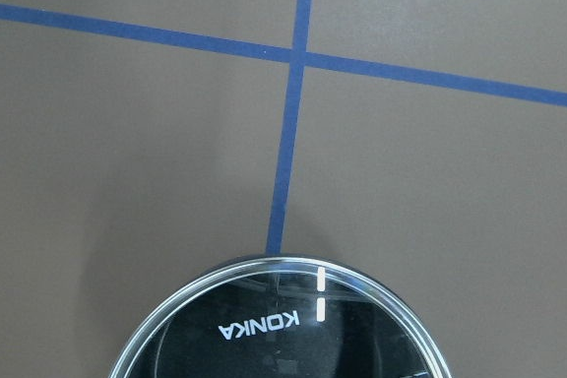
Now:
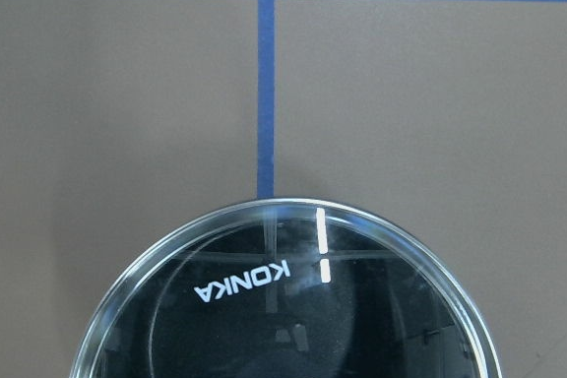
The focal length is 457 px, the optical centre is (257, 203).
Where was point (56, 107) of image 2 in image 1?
[99, 136]
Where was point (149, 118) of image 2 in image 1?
[180, 157]
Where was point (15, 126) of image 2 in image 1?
[59, 148]
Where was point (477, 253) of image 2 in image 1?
[451, 312]
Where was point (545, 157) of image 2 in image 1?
[519, 235]
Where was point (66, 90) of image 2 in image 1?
[110, 122]
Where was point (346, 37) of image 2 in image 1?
[361, 109]
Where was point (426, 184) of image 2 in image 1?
[415, 246]
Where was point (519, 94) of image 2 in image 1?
[503, 179]
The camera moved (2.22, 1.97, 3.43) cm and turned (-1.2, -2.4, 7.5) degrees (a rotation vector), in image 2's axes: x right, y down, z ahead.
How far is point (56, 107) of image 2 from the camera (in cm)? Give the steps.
Match in image 1: (99, 136)
Lens distortion: small
Corrected for the turn = (99, 136) rotated by (1.2, 2.4, -7.5) degrees = (112, 147)
Parallax in x = 112 - 56 = 56 px
Pixels from centre = 112 - 257 = -145 px
Depth = (focal length * move right - pixels from centre * move ahead) / parallax = (457 * 2.22 - (-145) * 3.43) / 56 = (1014.54 - (-497.35)) / 56 = 1511.89 / 56 = 27.0 cm
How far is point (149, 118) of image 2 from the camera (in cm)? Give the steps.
Match in image 1: (180, 157)
Lens distortion: small
Corrected for the turn = (180, 157) rotated by (1.2, 2.4, -7.5) degrees = (193, 157)
Parallax in x = 193 - 149 = 44 px
Pixels from centre = 193 - 257 = -64 px
Depth = (focal length * move right - pixels from centre * move ahead) / parallax = (457 * 2.22 - (-64) * 3.43) / 44 = (1014.54 - (-219.52)) / 44 = 1234.06 / 44 = 28.0 cm
